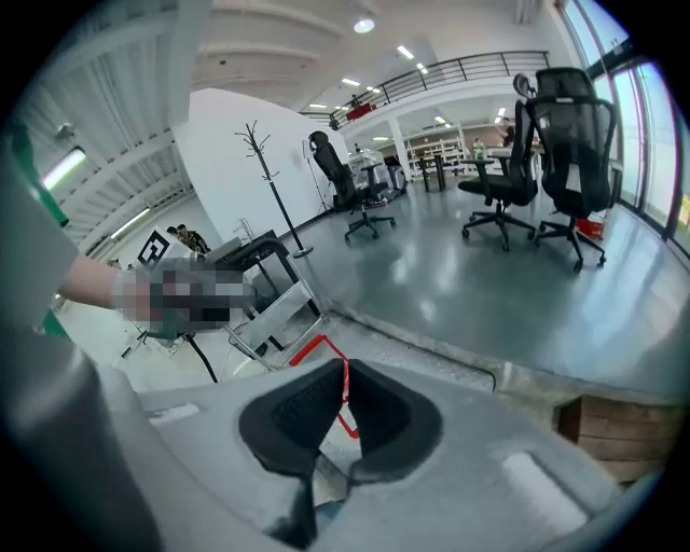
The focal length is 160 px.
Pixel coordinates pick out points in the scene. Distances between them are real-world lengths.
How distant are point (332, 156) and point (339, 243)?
0.94m

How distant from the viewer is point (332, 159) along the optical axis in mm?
1308

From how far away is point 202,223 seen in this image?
10.099 ft

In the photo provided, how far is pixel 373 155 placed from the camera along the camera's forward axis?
259.0cm

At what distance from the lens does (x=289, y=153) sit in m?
2.82

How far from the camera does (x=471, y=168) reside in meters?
3.50

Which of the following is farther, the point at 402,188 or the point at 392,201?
the point at 402,188

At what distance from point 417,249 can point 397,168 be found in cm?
283.4

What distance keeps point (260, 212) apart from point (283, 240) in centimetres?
71.6

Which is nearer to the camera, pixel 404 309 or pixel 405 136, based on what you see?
pixel 404 309

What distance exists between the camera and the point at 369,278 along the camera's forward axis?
3.804ft

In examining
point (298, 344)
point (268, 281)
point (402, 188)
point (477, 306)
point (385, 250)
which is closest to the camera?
point (477, 306)

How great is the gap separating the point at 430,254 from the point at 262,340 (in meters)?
1.26

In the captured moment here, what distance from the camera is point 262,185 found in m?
2.31

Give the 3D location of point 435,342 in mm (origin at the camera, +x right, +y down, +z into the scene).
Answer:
(385, 286, 645)

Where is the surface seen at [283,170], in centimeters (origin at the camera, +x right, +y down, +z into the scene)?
(-131.3, -216.6, 283.3)

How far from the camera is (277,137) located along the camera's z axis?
8.390ft

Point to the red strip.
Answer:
(308, 349)
